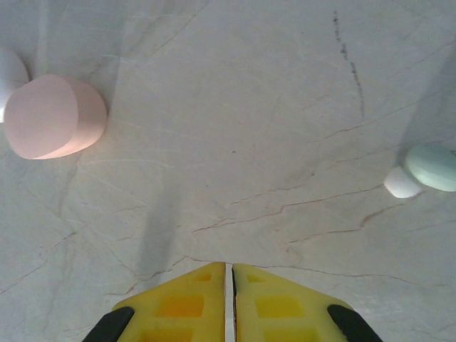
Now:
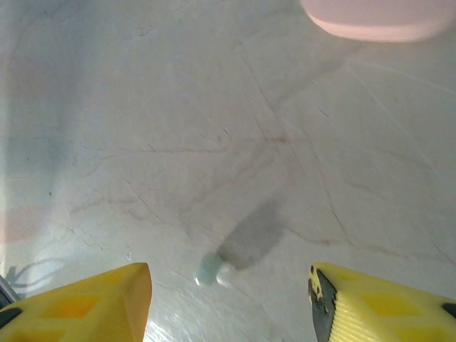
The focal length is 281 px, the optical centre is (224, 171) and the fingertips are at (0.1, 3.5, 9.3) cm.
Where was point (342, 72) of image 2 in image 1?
[79, 174]
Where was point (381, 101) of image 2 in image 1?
[105, 181]
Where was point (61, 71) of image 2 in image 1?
out of view
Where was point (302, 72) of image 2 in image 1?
[61, 184]
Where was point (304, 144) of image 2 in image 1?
[86, 229]
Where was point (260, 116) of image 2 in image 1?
[55, 224]
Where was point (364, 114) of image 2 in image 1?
[103, 193]
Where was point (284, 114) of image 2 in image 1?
[66, 216]
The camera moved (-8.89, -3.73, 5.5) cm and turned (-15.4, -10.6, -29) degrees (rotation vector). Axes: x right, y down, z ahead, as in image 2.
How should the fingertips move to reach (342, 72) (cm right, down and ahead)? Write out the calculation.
Match in image 1: (79, 174)
Lens distortion: small
Without the rotation = (79, 174) rotated by (15.4, 10.6, 29) degrees = (166, 44)
Parallax in x = 166 - 342 = -176 px
Pixels from centre = 166 - 224 = -58 px
Depth = (focal length * move right - pixels from centre * move ahead) / parallax = (281 * (-8.89) - (-58) * 5.5) / (-176) = (-2498.09 - (-319)) / (-176) = -2179.09 / (-176) = 12.4 cm
Right of the camera = (x - centre x) * depth / focal length = (342 - 224) * 12.4 / 281 = 5.2 cm
Down from the camera = (y - centre y) * depth / focal length = (72 - 171) * 12.4 / 281 = -4.4 cm
From the fingertips = (right, down, depth) - fingertips = (5.2, -4.4, 12.4) - (0.1, 3.5, 9.3) = (5.1, -7.9, 3.1) cm
If I closed now, would that point be between the fingertips? no
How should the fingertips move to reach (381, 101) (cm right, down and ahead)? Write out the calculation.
Match in image 1: (105, 181)
Lens distortion: small
Without the rotation = (105, 181) rotated by (15.4, 10.6, 29) degrees = (185, 62)
Parallax in x = 185 - 381 = -196 px
Pixels from centre = 185 - 224 = -39 px
Depth = (focal length * move right - pixels from centre * move ahead) / parallax = (281 * (-8.89) - (-39) * 5.5) / (-196) = (-2498.09 - (-214.5)) / (-196) = -2283.59 / (-196) = 11.7 cm
Right of the camera = (x - centre x) * depth / focal length = (381 - 224) * 11.7 / 281 = 6.5 cm
Down from the camera = (y - centre y) * depth / focal length = (101 - 171) * 11.7 / 281 = -2.9 cm
From the fingertips = (right, down, depth) - fingertips = (6.5, -2.9, 11.7) - (0.1, 3.5, 9.3) = (6.4, -6.4, 2.4) cm
If I closed now, would that point be between the fingertips? no
